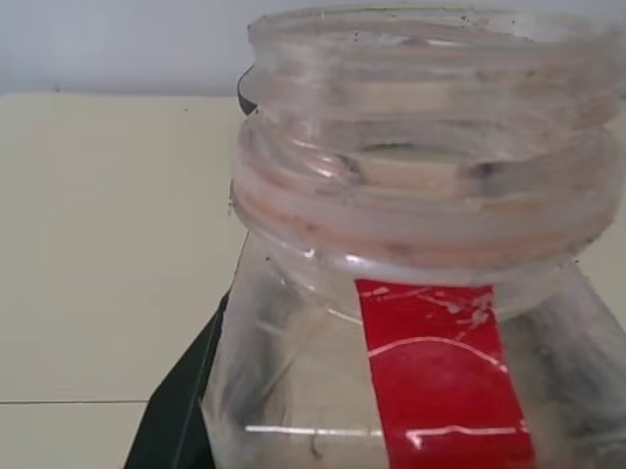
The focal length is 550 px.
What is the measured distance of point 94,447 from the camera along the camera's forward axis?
20.1cm

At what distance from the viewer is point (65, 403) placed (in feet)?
0.719

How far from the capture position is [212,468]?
0.065 meters

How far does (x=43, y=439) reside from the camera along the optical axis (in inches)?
8.06
